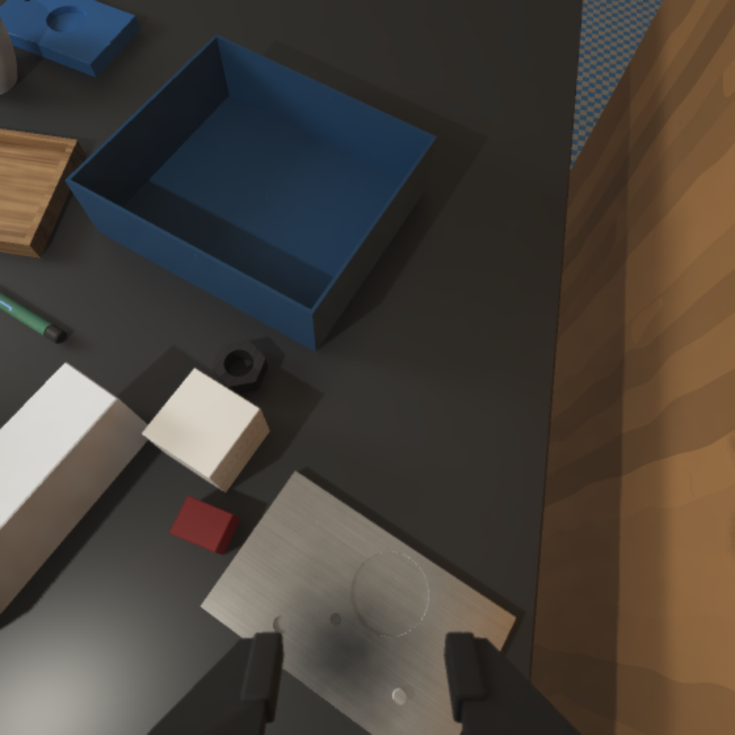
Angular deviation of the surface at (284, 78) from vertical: 0 degrees
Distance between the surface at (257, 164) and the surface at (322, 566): 33 cm
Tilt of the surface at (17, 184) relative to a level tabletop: 0 degrees
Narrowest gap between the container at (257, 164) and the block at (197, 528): 13 cm
